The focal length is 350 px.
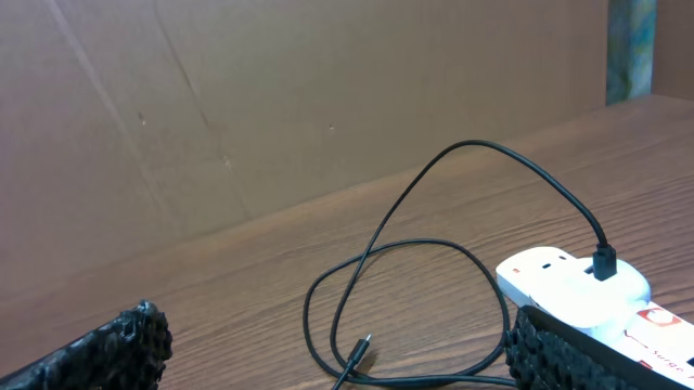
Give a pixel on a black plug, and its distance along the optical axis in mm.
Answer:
(604, 261), 233 mm

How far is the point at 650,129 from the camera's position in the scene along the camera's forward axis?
1.686 feet

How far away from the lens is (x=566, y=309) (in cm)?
24.3

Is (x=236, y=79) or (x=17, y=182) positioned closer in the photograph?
(x=236, y=79)

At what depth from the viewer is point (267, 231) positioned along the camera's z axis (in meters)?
0.59

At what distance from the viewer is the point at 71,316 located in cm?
54.3

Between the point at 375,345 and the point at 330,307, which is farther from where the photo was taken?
the point at 330,307

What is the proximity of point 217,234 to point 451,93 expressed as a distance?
0.49m

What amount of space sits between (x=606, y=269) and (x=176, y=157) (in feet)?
2.02

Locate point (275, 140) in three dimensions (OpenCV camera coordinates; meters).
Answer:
(-0.118, -0.092, 0.612)

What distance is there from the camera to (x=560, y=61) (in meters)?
0.59

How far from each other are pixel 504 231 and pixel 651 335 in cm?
18.6

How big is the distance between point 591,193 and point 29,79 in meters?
0.83

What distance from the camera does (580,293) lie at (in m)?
0.24

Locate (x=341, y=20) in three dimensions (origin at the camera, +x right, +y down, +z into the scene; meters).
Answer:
(-0.004, -0.271, 0.546)

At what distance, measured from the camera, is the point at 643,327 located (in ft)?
0.77

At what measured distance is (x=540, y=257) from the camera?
320 mm

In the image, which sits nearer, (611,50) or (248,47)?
(248,47)
